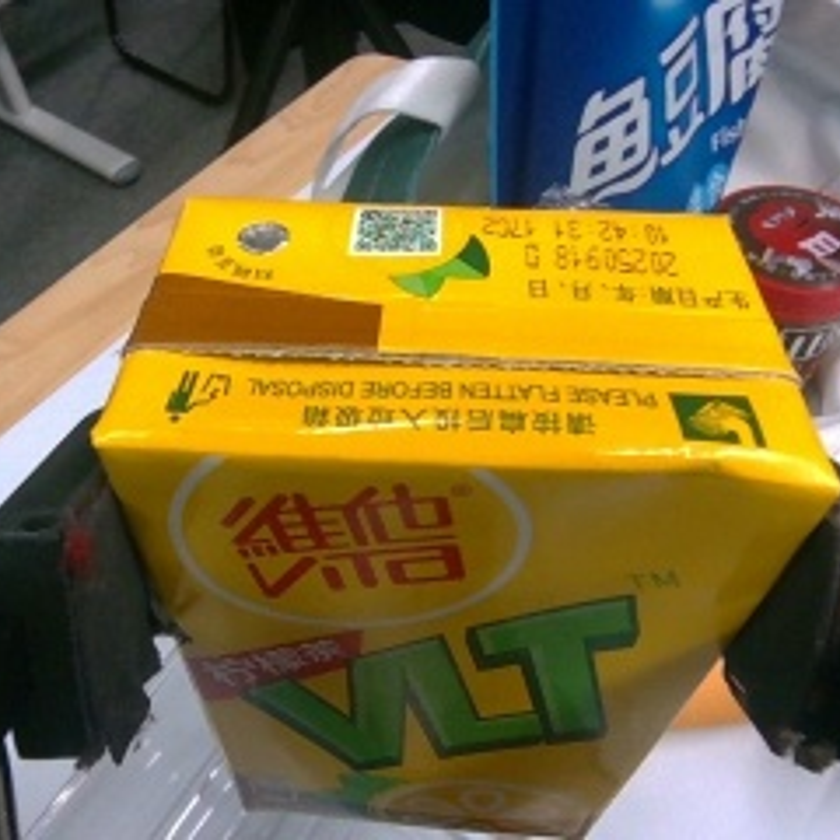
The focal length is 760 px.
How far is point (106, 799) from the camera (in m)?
0.26
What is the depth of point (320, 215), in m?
0.09
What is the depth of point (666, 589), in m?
0.08
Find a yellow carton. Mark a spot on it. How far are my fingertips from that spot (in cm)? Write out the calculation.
Where the fingertips would meet: pixel (415, 471), depth ≈ 11.4 cm
Yellow carton: pixel (449, 526), depth ≈ 7.6 cm
Ahead = object depth − fingertip depth = 7.6 − 11.4 = -3.8 cm
Right of the fingertips ≈ 0.0 cm
Down from the fingertips ≈ 0.3 cm
Total distance = √(ahead² + right² + down²) = √((-3.8)² + 0.0² + 0.3²) = 3.8 cm
